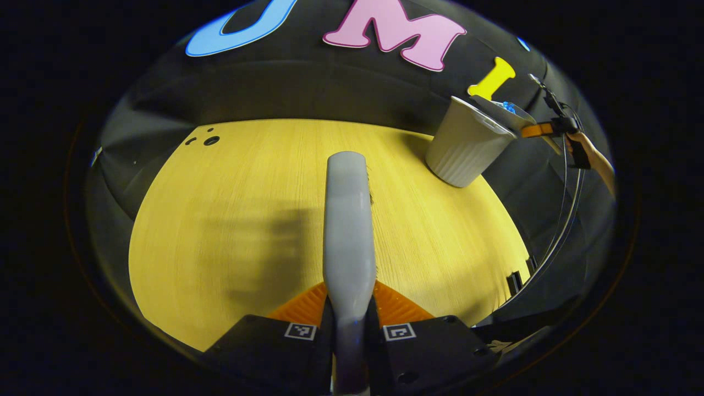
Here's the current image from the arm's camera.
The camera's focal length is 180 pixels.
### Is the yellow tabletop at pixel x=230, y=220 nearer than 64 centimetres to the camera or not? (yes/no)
yes

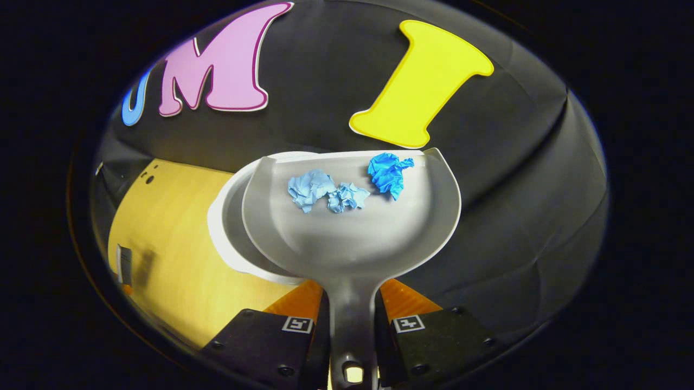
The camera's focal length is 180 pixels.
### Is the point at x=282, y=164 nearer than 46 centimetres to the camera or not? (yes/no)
yes

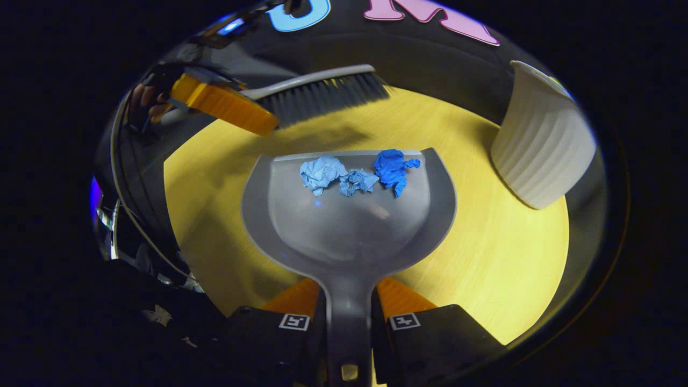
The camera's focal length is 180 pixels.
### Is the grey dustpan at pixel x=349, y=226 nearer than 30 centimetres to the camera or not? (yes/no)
yes

